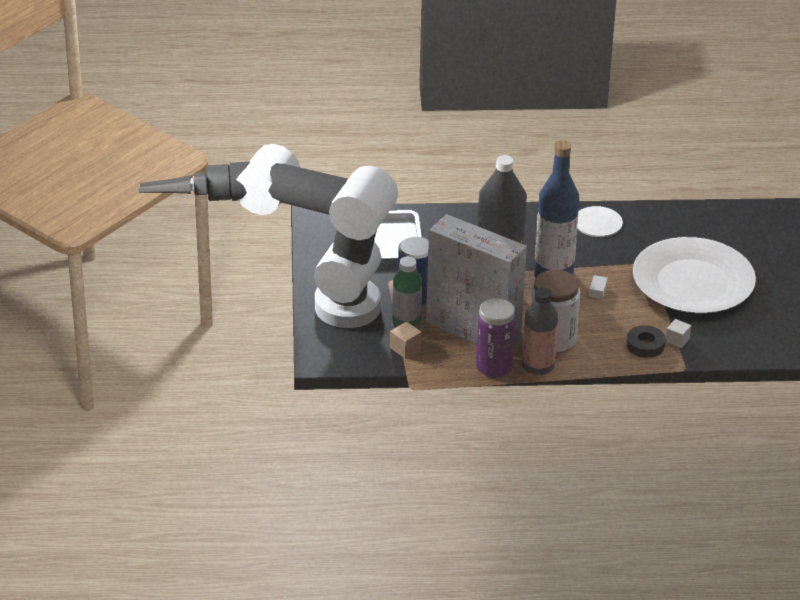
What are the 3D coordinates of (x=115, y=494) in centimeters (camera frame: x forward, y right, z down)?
(502.8, -59.8, 40.9)

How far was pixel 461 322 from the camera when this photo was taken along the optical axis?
173.20 inches

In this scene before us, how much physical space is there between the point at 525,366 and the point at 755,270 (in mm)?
548

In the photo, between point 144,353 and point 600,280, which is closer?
point 600,280

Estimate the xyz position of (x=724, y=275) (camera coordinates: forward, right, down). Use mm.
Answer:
(4574, 620, -47)

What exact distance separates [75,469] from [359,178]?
115.7 centimetres

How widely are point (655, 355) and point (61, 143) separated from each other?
1.537 meters

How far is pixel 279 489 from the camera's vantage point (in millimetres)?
5048

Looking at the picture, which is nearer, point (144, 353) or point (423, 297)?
point (423, 297)

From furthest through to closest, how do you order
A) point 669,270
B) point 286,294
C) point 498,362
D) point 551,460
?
point 286,294
point 551,460
point 669,270
point 498,362

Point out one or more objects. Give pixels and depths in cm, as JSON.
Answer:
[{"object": "bottle", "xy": [407, 293], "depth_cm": 439.2}]

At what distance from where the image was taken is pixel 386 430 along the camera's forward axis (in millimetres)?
5200

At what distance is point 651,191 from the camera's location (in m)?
5.909

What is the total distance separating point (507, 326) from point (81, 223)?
1.151m

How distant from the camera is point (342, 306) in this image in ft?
14.542

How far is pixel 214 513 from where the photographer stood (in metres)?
4.988

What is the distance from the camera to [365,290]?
14.558 ft

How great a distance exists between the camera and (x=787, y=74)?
6.332m
